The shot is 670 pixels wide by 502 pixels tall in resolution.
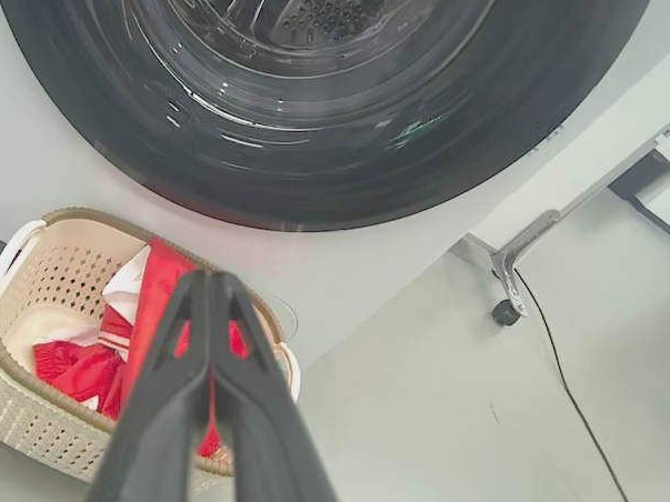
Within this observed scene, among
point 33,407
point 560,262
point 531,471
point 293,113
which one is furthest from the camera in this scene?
point 560,262

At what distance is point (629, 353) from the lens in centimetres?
172.5

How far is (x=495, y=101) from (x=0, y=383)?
0.42m

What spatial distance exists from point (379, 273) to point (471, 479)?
0.44 m

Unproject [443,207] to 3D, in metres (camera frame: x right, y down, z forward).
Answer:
(0.099, -0.041, 0.549)

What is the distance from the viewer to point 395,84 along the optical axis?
0.47 meters

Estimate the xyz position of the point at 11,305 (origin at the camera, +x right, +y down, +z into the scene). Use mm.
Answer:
(-281, 51, 433)

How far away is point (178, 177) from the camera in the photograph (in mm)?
449

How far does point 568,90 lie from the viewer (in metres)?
0.44

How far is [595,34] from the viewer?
0.42 meters

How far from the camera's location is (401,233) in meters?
0.56

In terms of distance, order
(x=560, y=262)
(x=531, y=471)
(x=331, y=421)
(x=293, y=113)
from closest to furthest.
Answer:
(x=293, y=113), (x=331, y=421), (x=531, y=471), (x=560, y=262)

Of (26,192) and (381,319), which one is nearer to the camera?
(26,192)

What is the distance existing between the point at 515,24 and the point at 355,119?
0.433 ft

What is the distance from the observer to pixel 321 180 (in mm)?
465

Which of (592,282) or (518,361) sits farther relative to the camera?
(592,282)

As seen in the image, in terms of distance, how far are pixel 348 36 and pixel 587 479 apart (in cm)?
96.6

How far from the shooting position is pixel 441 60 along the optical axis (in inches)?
17.88

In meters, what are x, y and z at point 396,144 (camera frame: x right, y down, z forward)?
(0.048, -0.086, 0.463)

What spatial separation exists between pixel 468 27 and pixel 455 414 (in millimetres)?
681

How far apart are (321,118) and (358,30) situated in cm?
7.7

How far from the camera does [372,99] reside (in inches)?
18.73
